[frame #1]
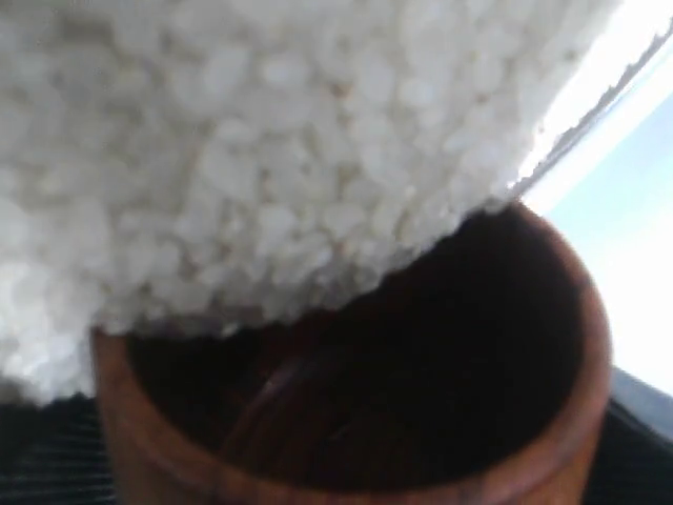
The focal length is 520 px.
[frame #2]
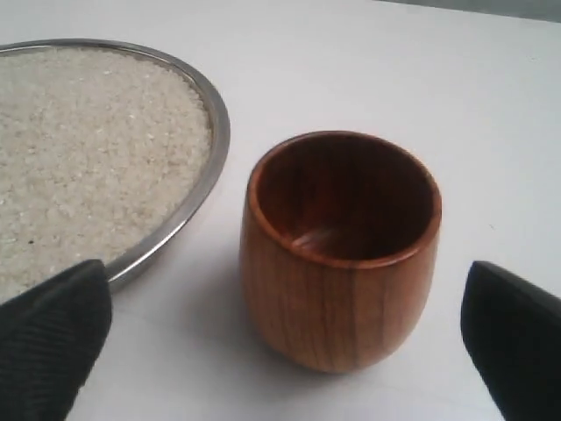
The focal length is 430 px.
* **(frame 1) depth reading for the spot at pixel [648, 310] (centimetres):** 48.5
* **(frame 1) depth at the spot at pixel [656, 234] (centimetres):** 47.4
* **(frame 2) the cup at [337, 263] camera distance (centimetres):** 12.6
